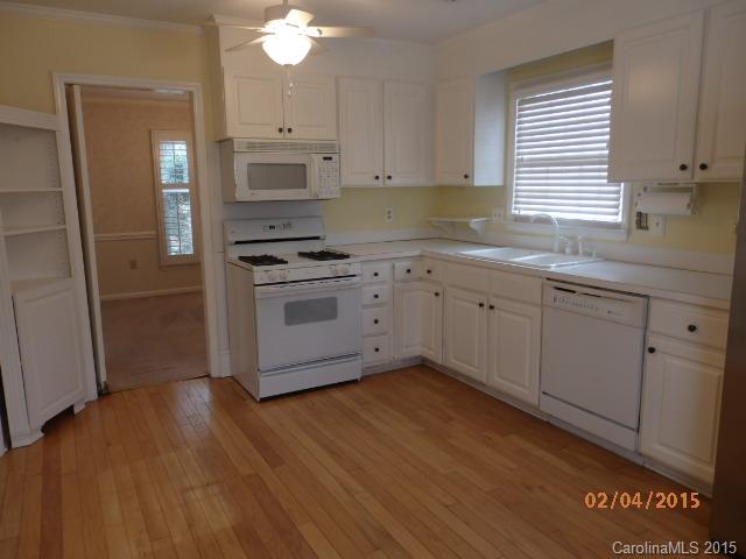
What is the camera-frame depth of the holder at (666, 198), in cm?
284.1
